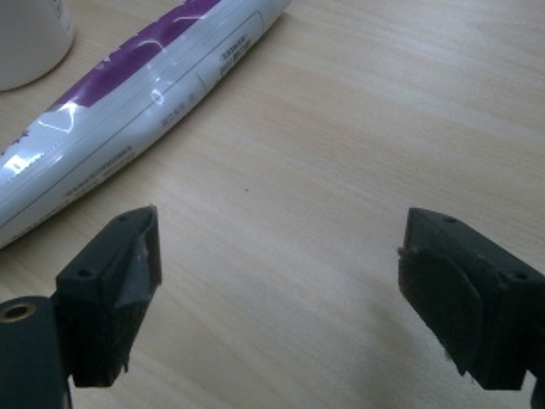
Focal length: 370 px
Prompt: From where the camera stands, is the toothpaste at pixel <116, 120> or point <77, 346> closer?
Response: point <77, 346>

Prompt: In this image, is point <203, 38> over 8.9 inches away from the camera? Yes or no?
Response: no

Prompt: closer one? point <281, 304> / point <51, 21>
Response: point <281, 304>

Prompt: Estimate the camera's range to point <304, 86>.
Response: 6.8 inches

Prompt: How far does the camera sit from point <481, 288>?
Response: 2.7 inches

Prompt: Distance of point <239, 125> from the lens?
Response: 6.4 inches

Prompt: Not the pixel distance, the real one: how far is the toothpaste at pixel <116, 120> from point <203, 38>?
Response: 2.0 inches

